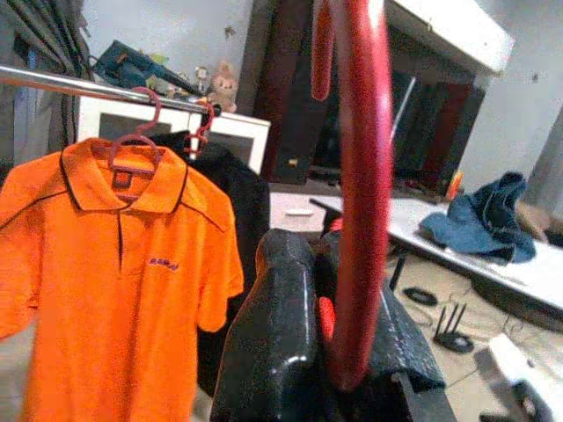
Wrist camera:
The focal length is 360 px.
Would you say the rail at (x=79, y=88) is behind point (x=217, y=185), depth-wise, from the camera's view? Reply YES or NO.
NO
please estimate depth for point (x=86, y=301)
61 centimeters
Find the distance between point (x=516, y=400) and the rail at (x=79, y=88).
53 centimeters
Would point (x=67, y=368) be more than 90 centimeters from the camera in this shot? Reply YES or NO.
NO
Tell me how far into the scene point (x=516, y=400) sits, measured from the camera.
20 centimeters
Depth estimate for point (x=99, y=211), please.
56 centimeters
